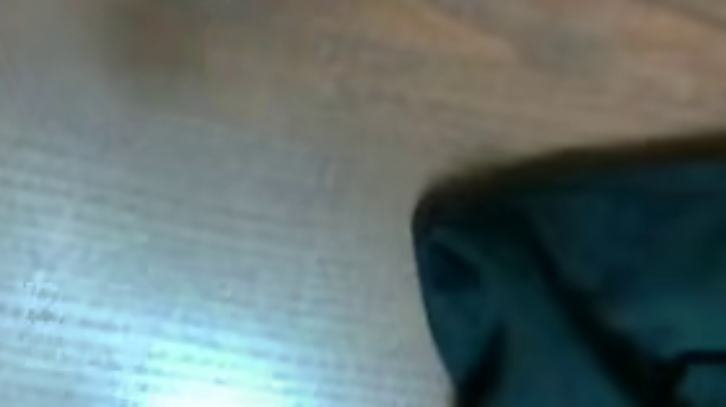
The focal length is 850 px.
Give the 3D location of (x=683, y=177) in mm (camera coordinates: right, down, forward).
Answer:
(75, -6, 203)

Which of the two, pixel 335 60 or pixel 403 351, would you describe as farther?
pixel 403 351

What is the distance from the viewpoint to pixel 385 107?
0.640ft

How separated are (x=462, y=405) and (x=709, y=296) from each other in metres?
0.066

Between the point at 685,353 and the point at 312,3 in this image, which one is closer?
the point at 312,3

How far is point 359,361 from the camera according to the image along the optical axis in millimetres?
211

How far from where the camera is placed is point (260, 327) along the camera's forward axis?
0.669 ft

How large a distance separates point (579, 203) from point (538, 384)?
45 millimetres

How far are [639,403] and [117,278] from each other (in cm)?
12.9

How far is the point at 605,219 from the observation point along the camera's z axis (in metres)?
0.201

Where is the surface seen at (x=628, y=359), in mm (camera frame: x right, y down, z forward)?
(65, 38, 207)

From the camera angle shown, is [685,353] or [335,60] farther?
[685,353]

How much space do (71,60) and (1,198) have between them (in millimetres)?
35

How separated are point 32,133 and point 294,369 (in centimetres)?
8.3

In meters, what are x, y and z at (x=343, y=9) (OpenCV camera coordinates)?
(-0.005, -0.042, 0.188)

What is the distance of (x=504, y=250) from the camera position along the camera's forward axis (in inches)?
7.67

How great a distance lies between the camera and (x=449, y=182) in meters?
0.203

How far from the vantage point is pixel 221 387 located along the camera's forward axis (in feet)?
0.676

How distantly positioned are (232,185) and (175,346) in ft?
0.139

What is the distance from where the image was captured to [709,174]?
0.203 m

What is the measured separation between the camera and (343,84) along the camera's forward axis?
0.192 meters
